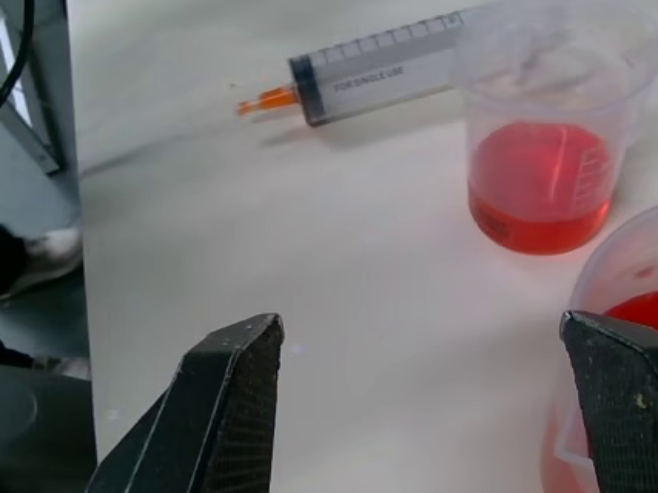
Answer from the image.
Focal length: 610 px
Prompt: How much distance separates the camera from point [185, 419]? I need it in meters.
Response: The z-distance from the camera to point [185, 419] is 0.067 meters.

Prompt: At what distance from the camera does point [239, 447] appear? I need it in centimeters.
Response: The distance from the camera to point [239, 447] is 7.2 centimeters.

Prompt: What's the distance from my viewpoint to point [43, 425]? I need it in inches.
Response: The depth of point [43, 425] is 16.7 inches.

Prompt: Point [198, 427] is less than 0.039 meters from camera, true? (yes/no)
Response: no

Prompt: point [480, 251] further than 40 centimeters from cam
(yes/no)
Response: no

